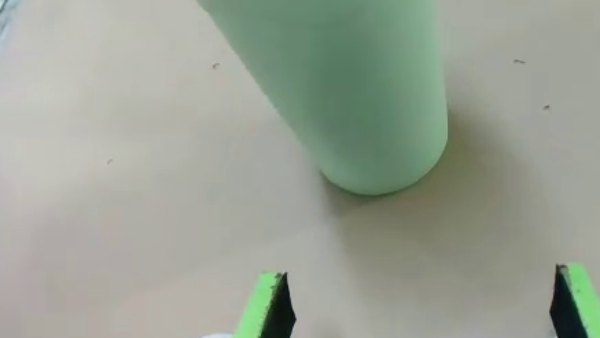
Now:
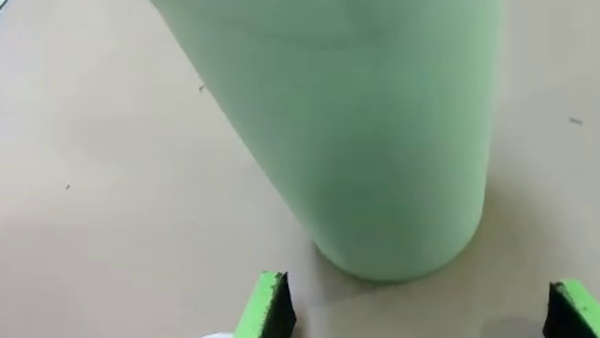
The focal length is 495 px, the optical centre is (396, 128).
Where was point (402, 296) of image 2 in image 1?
[394, 204]
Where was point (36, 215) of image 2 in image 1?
[85, 188]
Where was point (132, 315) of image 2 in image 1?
[184, 250]
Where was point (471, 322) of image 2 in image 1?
[446, 218]
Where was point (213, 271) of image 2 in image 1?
[246, 206]
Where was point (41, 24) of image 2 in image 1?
[54, 28]
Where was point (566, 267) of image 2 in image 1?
[516, 173]
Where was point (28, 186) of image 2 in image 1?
[73, 167]
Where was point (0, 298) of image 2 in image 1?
[63, 262]
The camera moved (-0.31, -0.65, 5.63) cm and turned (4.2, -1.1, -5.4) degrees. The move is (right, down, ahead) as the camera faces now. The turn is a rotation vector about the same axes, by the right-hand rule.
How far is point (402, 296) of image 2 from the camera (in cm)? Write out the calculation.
Same point in image 1: (394, 204)
Lens distortion: too large to triangulate
Depth ≈ 16.1 cm
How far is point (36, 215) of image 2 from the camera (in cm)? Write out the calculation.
Same point in image 1: (85, 188)
Lens distortion: too large to triangulate
Depth ≈ 20.7 cm
